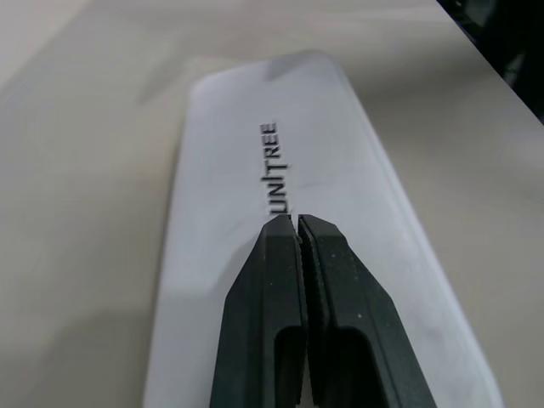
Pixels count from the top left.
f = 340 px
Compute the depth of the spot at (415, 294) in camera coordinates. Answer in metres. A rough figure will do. 0.09 m.
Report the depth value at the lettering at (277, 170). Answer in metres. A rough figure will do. 0.12 m.
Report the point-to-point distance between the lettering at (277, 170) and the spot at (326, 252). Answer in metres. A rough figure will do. 0.05 m.
